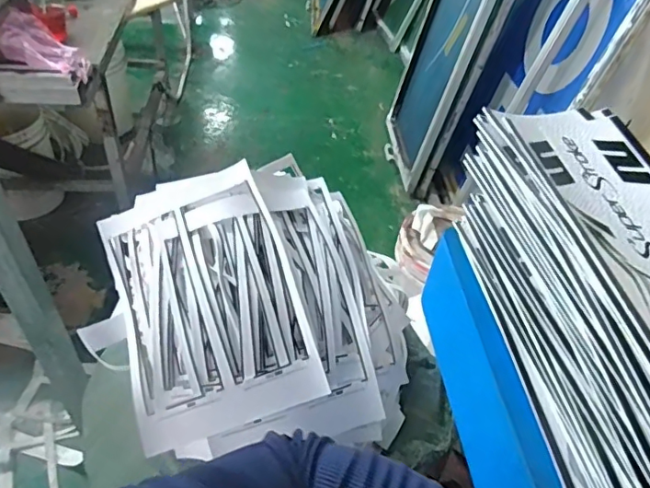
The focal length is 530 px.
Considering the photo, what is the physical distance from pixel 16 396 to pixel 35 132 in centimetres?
90.4

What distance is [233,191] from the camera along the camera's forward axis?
76.0 centimetres

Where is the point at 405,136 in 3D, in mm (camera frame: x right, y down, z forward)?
(357, -472, 2321)

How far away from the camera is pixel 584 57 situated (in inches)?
62.07

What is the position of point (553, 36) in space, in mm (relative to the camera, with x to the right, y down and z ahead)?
(694, -631, 1602)

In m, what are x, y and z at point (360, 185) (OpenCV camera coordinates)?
(0.155, -0.252, 2.274)

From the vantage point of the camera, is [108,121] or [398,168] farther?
[398,168]

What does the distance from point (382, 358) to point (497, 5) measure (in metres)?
1.478

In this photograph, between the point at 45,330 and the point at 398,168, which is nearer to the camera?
the point at 45,330

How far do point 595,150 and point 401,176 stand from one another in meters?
1.859

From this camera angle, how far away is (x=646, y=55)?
151.4 cm

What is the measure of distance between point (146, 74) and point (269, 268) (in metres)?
2.175

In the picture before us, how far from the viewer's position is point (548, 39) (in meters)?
1.626

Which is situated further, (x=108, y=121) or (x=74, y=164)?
(x=74, y=164)

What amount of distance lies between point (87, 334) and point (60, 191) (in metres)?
1.340

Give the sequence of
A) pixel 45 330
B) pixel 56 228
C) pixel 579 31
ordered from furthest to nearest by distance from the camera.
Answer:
pixel 56 228 > pixel 579 31 > pixel 45 330

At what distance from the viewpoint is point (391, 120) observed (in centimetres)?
254.6

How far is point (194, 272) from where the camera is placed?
71.3 cm

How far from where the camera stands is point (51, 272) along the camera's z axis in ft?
5.855

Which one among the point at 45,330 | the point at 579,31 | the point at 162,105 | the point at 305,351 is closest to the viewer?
the point at 305,351

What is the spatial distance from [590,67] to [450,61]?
2.117 ft

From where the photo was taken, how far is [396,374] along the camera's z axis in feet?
2.556

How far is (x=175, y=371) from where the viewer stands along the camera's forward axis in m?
0.669
